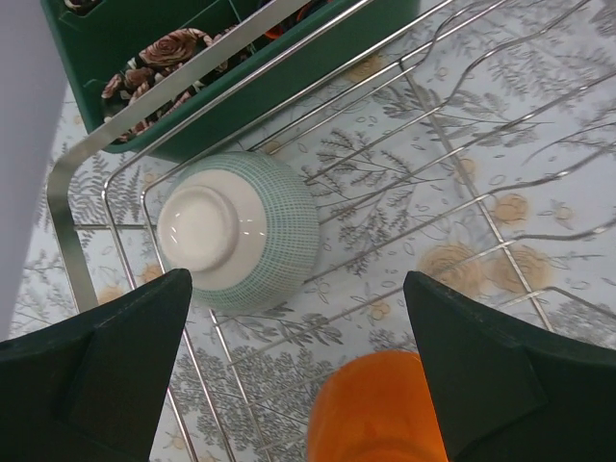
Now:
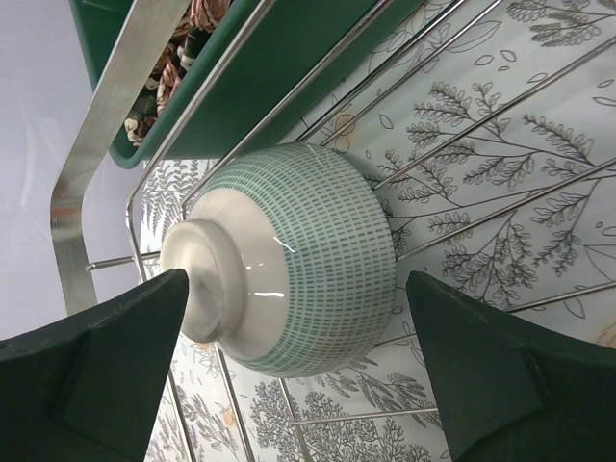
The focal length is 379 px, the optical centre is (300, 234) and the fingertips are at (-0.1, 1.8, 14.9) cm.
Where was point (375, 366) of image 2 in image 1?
[292, 312]
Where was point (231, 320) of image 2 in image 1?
[228, 252]
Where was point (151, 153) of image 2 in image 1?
[139, 148]
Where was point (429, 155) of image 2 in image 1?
[329, 168]
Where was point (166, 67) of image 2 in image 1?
[141, 85]
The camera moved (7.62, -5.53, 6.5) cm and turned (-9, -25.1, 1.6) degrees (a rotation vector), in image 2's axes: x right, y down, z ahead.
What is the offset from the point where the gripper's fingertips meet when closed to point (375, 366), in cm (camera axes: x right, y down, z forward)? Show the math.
Same point in image 1: (292, 312)
Lens distortion: small
Without the rotation = (292, 312) rotated by (9, 25.1, -1.6) degrees = (468, 253)
Parallax in y = 253 − 366 = -113 px
Pixels from centre = 253 − 234 = 19 px
Depth = (focal length × move down − pixels from centre × move ahead) / parallax = (379 × (-5.53) − 19 × 6.5) / (-113) = (-2095.87 − 123.5) / (-113) = -2219.37 / (-113) = 19.6 cm
Right of the camera = (x − centre x) × depth / focal length = (375 − 300) × 19.6 / 379 = 3.9 cm
Down from the camera = (y − centre y) × depth / focal length = (366 − 234) × 19.6 / 379 = 6.8 cm
Offset = (right, down, depth) − fingertips = (3.9, 6.8, 19.6) − (-0.1, 1.8, 14.9) = (4.0, 5.0, 4.7) cm
Would closing now pinch that exact spot? no
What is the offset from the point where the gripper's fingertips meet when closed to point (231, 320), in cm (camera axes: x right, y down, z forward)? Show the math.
Same point in image 1: (228, 252)
Lens distortion: small
Without the rotation = (228, 252) rotated by (9, 25.1, -1.6) degrees = (397, 191)
Parallax in x = 397 − 231 = 166 px
Pixels from centre = 397 − 300 = 97 px
Depth = (focal length × move right − pixels from centre × move ahead) / parallax = (379 × 7.62 − 97 × 6.5) / 166 = (2887.98 − 630.5) / 166 = 2257.48 / 166 = 13.6 cm
Right of the camera = (x − centre x) × depth / focal length = (231 − 300) × 13.6 / 379 = -2.5 cm
Down from the camera = (y − centre y) × depth / focal length = (320 − 234) × 13.6 / 379 = 3.1 cm
Offset = (right, down, depth) − fingertips = (-2.5, 3.1, 13.6) − (-0.1, 1.8, 14.9) = (-2.4, 1.3, -1.3) cm
Would closing now pinch that exact spot? maybe
